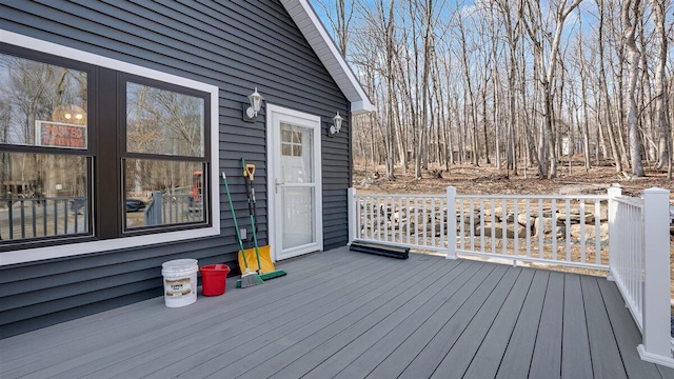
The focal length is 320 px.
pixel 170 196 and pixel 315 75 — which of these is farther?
pixel 315 75

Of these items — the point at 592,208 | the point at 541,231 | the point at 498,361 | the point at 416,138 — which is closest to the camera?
the point at 498,361

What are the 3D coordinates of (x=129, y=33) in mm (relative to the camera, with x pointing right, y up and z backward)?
(-1925, 1448, -2975)

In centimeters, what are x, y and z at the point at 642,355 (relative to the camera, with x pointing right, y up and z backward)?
(183, -99, -193)

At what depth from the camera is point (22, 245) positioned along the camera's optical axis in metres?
2.38

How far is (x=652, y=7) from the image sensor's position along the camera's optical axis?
9758mm

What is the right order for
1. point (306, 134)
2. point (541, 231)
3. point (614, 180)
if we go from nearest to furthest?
point (541, 231) < point (306, 134) < point (614, 180)

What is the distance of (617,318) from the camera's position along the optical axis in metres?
2.46

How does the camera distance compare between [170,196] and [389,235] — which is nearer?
[170,196]

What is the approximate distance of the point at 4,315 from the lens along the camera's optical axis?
231 centimetres

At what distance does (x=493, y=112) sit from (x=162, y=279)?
18845 millimetres

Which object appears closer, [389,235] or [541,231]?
[541,231]

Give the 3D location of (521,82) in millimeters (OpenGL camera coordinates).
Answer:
(8254, 4774, -14352)

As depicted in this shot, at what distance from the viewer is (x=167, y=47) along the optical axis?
129 inches

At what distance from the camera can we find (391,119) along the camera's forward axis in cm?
1365

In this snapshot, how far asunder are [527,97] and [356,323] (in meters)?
16.6

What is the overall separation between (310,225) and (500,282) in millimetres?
2728

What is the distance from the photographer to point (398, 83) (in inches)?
595

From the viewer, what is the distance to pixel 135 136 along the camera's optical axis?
3.02m

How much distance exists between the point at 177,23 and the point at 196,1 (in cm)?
41

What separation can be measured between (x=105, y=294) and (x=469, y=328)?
299 cm

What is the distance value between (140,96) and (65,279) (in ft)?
5.62

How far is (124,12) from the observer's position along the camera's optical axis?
2953mm
